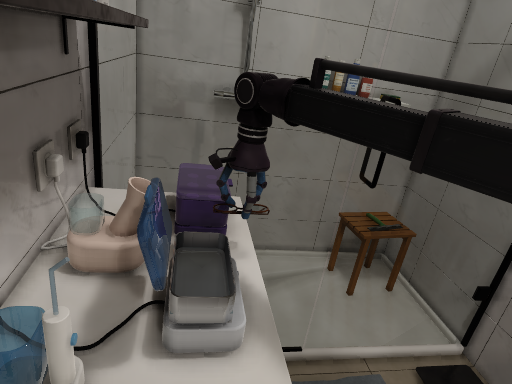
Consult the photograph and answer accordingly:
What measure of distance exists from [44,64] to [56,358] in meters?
0.550

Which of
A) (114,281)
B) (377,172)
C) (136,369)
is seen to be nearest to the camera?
(136,369)

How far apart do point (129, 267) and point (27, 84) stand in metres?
0.380

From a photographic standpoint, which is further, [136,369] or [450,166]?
[136,369]

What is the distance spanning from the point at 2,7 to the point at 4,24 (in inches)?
0.91

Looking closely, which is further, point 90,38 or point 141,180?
point 90,38

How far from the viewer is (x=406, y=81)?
1.489 ft

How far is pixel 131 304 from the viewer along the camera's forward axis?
60.4 cm

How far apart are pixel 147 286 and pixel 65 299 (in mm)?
138

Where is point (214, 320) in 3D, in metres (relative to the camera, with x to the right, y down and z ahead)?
(-0.063, 0.195, 0.517)

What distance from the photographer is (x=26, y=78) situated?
1.960 feet

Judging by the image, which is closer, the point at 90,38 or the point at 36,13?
the point at 36,13

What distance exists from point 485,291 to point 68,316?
70.69 inches

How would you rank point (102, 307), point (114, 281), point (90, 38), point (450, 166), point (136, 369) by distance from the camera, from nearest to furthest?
point (450, 166) → point (136, 369) → point (102, 307) → point (114, 281) → point (90, 38)

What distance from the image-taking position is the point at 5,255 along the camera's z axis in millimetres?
567

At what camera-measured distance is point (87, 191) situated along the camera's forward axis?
92.2 centimetres

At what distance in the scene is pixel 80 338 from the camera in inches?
20.66

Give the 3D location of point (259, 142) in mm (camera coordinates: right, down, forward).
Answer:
(7, -97, 670)

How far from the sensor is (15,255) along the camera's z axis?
60.1 centimetres

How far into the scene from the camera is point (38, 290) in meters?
0.603

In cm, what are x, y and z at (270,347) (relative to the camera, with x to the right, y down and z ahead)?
(2.4, 25.7, 56.2)

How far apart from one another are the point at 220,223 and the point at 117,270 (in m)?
0.259

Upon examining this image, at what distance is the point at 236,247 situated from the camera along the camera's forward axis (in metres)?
0.821
